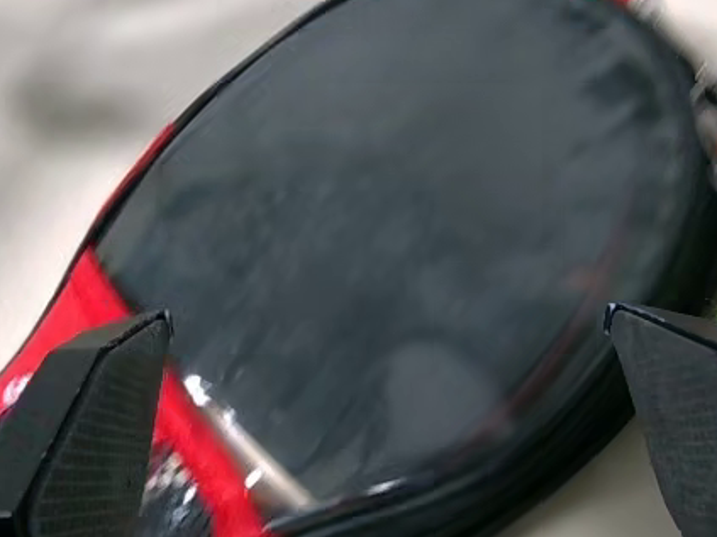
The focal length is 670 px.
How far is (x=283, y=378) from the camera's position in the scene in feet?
0.550

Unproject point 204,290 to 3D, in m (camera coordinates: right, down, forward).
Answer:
(-0.045, 0.006, 0.191)

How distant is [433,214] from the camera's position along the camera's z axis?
0.171 m

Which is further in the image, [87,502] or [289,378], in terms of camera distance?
[289,378]

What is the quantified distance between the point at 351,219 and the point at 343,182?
13 millimetres

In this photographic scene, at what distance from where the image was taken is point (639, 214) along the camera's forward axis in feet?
0.466

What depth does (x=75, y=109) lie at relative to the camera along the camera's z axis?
1.012 ft

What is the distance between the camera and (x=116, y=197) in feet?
0.753

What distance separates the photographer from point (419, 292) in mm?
164

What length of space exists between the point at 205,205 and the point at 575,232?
0.114 meters

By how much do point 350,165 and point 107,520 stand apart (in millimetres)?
134

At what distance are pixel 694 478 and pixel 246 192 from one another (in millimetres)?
151

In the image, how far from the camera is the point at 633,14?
0.549ft

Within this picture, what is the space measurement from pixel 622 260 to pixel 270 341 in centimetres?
8.7

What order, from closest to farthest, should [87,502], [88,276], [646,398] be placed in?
[87,502], [646,398], [88,276]

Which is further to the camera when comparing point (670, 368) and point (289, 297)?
point (289, 297)

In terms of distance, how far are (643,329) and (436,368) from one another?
0.060m

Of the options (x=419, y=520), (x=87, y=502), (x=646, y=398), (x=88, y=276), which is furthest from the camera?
(x=88, y=276)

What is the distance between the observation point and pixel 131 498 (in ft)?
0.269

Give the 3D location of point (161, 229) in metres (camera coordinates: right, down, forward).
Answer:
(-0.063, -0.013, 0.212)

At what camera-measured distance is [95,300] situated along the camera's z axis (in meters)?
0.206

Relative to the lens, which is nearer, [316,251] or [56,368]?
[56,368]

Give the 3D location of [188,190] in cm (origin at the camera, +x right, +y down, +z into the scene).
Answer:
(-5.5, -2.5, 21.5)
